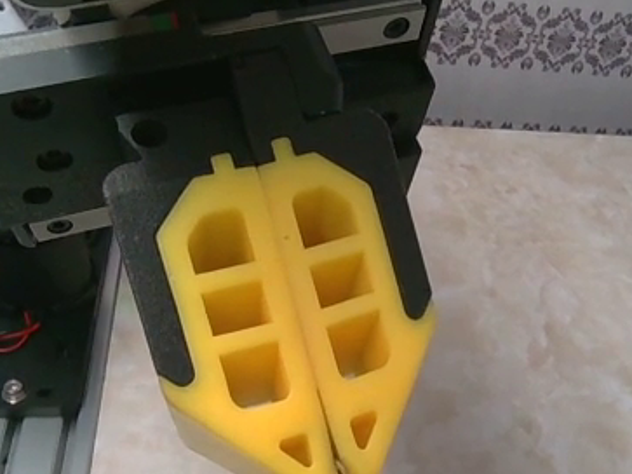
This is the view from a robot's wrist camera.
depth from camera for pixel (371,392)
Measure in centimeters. 11.7 centimetres
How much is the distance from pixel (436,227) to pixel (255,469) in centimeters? 47.0 centimetres
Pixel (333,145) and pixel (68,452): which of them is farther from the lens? pixel (68,452)
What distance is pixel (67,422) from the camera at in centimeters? 39.2 centimetres
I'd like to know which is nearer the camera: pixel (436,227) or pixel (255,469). pixel (255,469)
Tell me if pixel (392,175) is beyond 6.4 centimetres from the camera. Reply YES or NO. YES
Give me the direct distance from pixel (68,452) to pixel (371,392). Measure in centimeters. 31.2 centimetres
